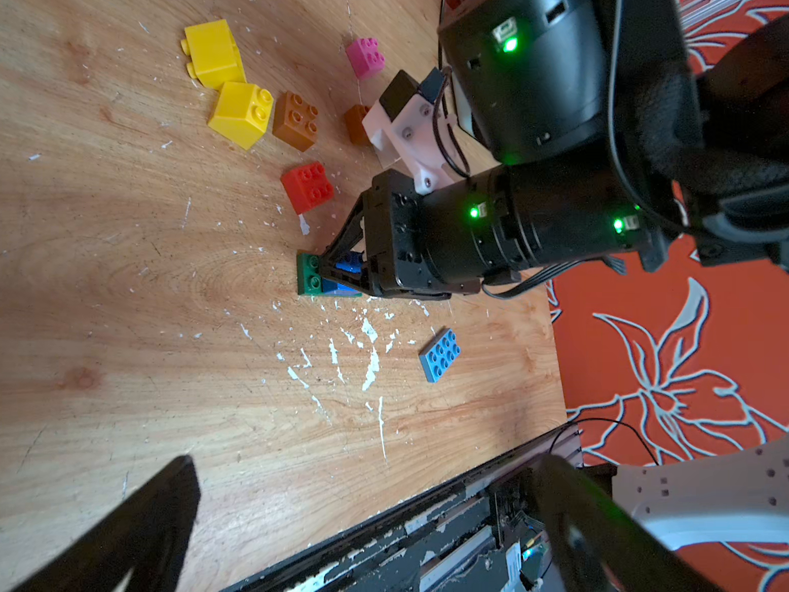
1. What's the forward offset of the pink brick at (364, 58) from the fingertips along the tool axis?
36.7 centimetres
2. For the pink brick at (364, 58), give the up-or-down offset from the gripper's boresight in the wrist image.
up by 12.1 centimetres
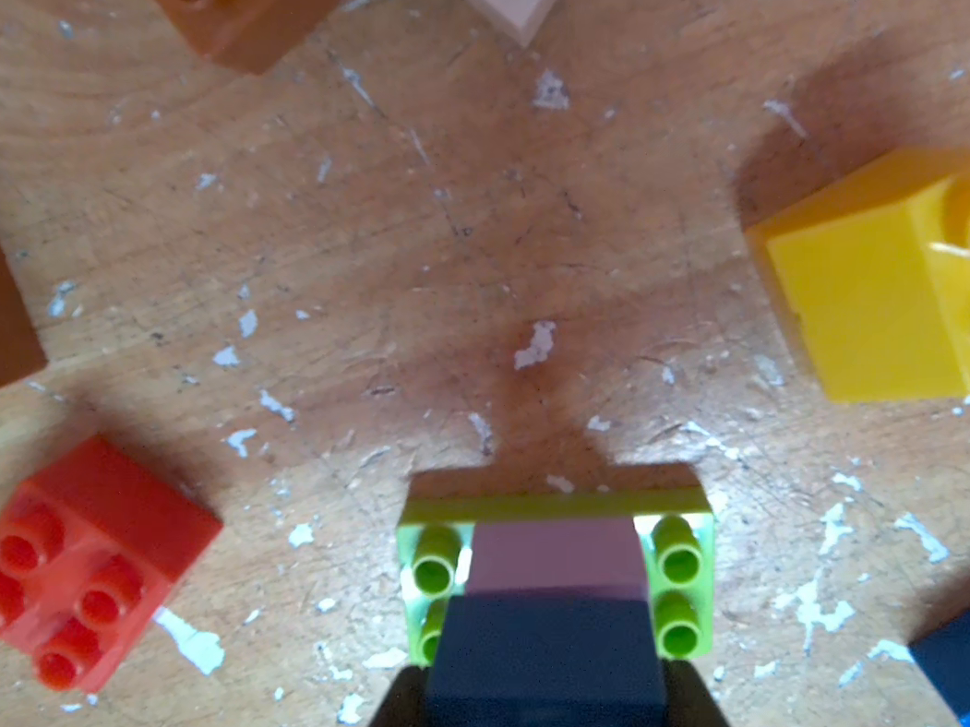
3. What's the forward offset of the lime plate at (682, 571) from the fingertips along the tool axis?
2.7 centimetres
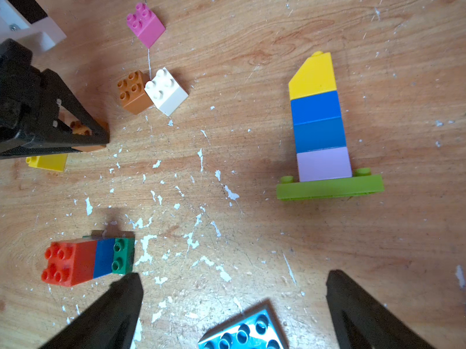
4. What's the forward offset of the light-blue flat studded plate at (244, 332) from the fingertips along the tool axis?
1.7 centimetres
